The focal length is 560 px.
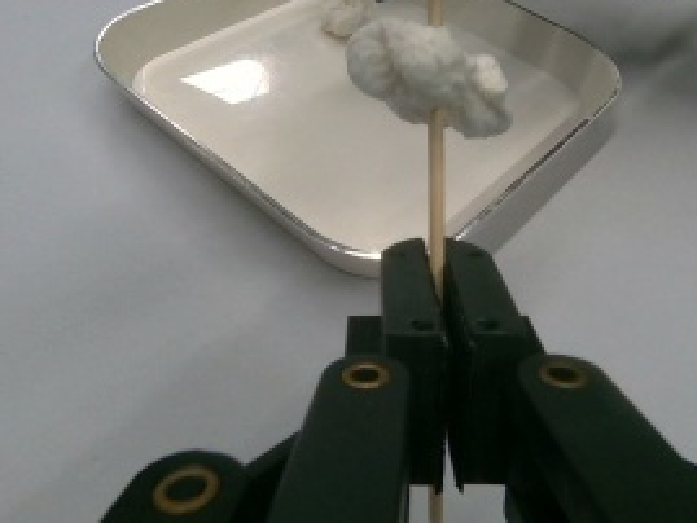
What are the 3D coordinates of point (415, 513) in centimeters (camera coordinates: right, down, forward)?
(1.5, 5.6, 12.4)

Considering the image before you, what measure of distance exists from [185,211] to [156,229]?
0.010 metres

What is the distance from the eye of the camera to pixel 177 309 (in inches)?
6.01

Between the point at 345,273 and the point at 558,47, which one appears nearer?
the point at 345,273

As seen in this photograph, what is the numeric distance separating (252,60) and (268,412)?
0.474 feet

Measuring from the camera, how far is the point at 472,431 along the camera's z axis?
0.248 ft

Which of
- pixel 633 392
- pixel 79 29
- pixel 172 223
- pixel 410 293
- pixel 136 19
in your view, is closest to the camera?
pixel 410 293

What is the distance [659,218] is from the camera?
0.186 metres

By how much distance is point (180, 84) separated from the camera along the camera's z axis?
0.210m

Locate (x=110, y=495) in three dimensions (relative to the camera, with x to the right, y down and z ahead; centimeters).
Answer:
(-5.1, 5.0, 12.3)

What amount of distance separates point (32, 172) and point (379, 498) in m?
0.172

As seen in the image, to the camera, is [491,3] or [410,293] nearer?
[410,293]

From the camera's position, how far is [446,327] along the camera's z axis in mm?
89

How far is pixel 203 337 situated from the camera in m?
0.148

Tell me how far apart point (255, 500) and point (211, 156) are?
0.121m

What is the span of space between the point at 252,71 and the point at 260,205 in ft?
0.258

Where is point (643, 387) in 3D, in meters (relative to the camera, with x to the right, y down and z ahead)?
(0.079, 0.034, 0.147)

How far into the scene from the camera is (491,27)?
23.9cm

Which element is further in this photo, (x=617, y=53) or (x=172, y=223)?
(x=617, y=53)

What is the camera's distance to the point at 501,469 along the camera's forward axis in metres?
0.076

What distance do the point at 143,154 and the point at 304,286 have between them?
0.248ft

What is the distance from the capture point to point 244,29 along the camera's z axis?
234 mm

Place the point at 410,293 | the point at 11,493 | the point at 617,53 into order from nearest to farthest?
the point at 410,293, the point at 11,493, the point at 617,53
